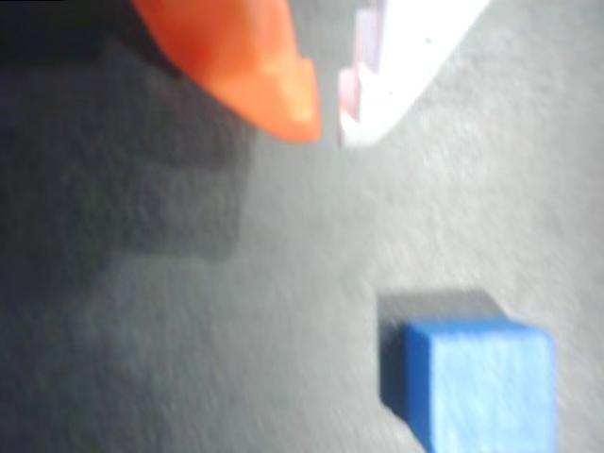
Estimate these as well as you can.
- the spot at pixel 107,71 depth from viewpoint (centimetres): 14.1
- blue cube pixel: 477,382
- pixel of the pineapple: Not visible.
